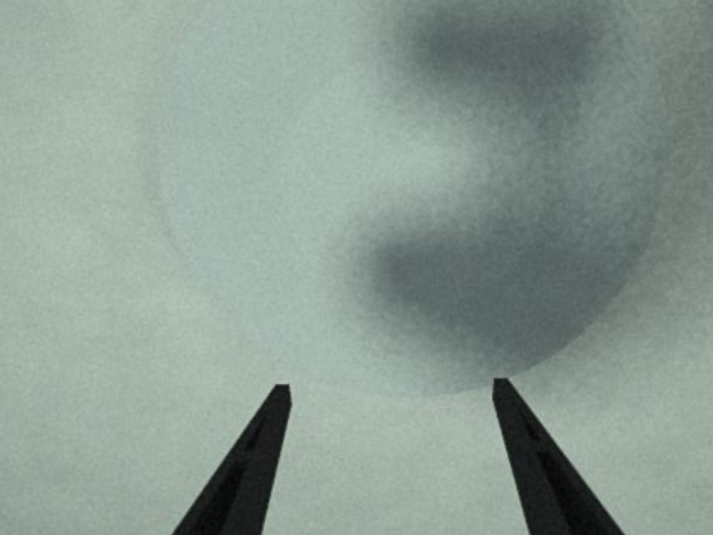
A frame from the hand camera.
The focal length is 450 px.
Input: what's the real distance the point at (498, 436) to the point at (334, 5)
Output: 276 millimeters.
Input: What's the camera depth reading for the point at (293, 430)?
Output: 315 millimeters.
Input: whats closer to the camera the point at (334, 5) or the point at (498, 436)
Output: The point at (334, 5).
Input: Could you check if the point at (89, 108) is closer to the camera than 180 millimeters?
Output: No.
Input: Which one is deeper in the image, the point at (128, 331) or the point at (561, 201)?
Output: The point at (128, 331).
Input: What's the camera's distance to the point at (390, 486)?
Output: 335 millimeters.
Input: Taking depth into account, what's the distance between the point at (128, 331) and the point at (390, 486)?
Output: 211 millimeters.
